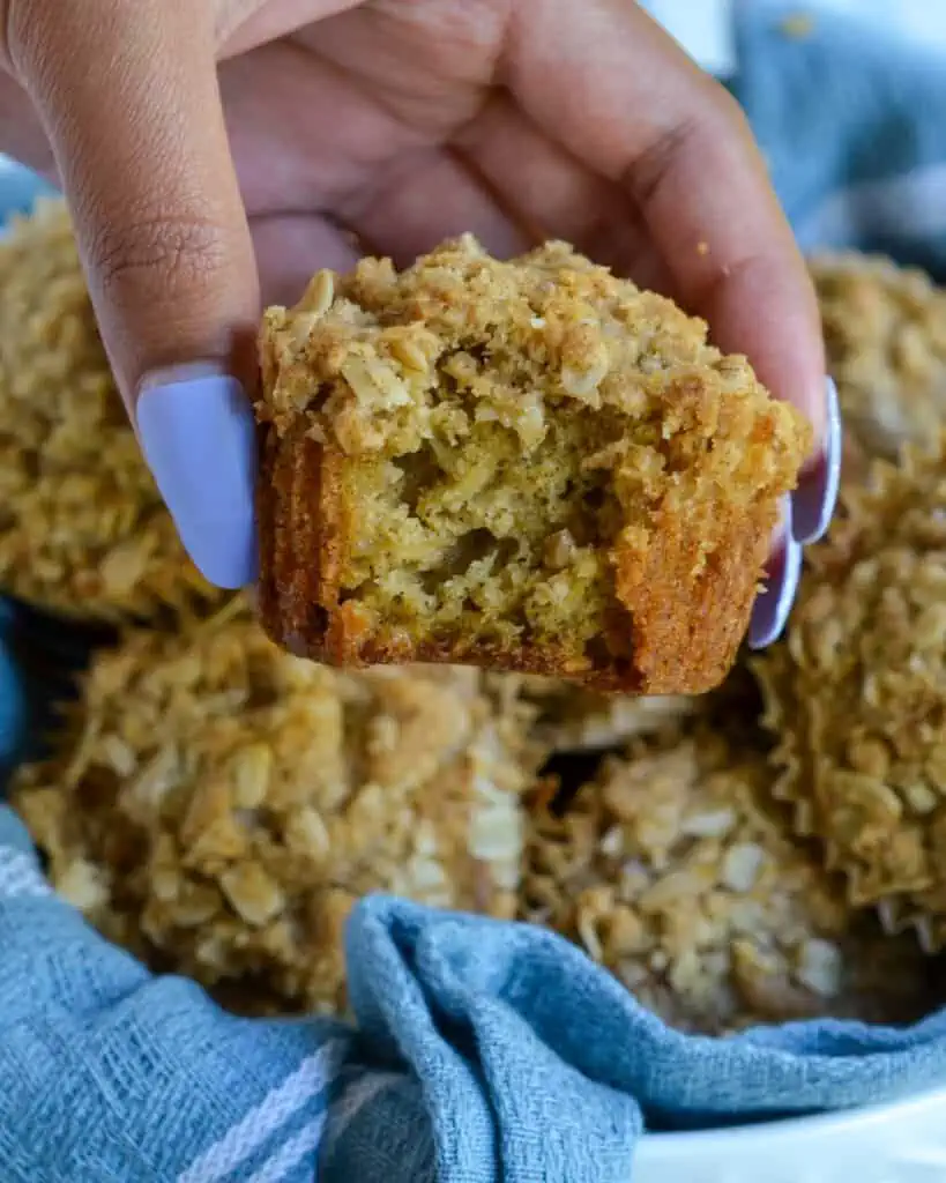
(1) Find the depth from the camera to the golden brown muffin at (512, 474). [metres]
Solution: 0.247 metres
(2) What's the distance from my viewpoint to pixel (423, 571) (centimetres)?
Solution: 25.2 centimetres
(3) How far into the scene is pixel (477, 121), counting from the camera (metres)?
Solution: 0.352 metres
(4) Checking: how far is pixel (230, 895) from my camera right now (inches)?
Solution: 12.1 inches
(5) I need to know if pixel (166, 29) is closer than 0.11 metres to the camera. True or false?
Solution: false
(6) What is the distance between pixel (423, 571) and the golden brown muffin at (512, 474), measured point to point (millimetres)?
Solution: 17 millimetres
